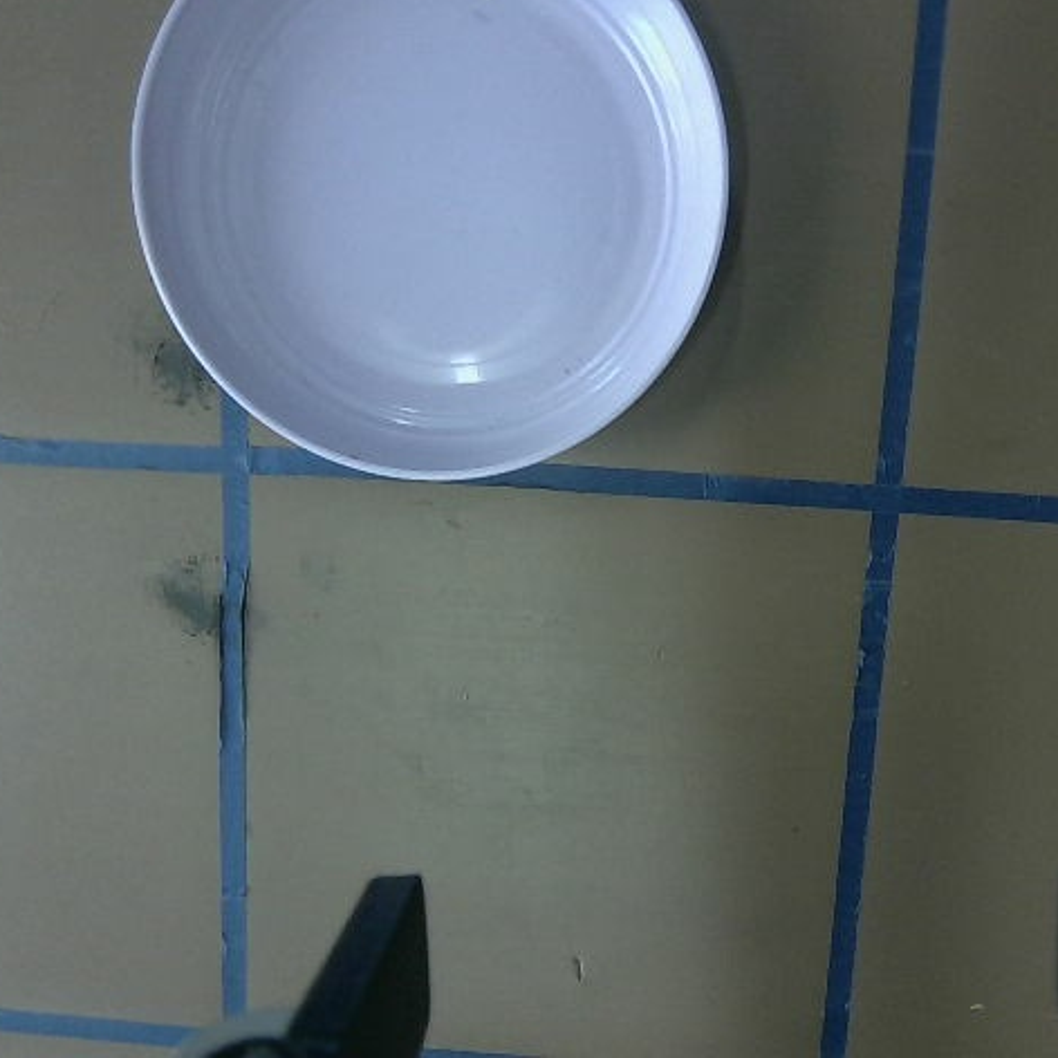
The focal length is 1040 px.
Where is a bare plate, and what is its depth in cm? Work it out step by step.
Location: (422, 209)
Edge pixels: (137, 231), (725, 231)
Span in pixels = 725 - 137 = 588 px
Real span: about 19.7 cm
Depth = focal length * real span / span in pixels = 1040 * 19.7 / 588 = 34.8 cm
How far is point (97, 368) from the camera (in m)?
0.38
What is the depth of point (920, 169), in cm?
36.0
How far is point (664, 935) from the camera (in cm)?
40.8
